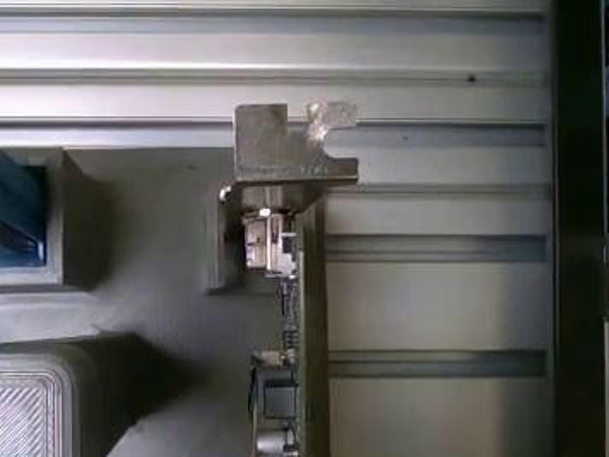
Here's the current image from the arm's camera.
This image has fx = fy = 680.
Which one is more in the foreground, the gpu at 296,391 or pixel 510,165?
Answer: The gpu at 296,391.
